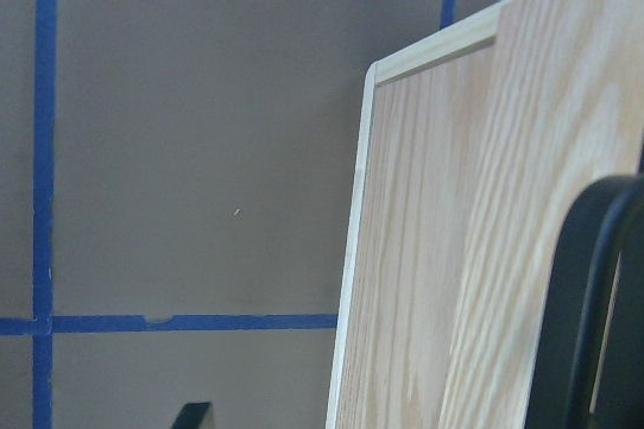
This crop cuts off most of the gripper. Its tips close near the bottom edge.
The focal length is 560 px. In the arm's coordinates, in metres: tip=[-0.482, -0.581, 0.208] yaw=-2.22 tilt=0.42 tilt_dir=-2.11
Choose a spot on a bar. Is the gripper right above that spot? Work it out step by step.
Bar: pixel (562, 357)
Where the gripper would land: (233, 297)
Gap right in the image ≈ 0.025 m
Gap up in the image ≈ 0.027 m (as if seen from straight overhead; perspective puts the point's pixel below the landing spot)
Image right, in the arm's axes = (cos(yaw), sin(yaw)) = (cos(-2.22), sin(-2.22)) = (-0.605, -0.797)
Image up, in the arm's axes = (-sin(yaw), cos(yaw)) = (0.797, -0.605)
Move = gap right × image right + gap up × image up = 0.025 × (-0.605, -0.797) + 0.027 × (0.797, -0.605) = (0.006, -0.036) m
Target = tip + move = (-0.482, -0.581) + (0.006, -0.036) = (-0.476, -0.617) m
Length of the move = √(0.006² + (-0.036)²) = 0.036 m
Lined up (within 0.02 m)? 0.036 ≥ 0.02, so no
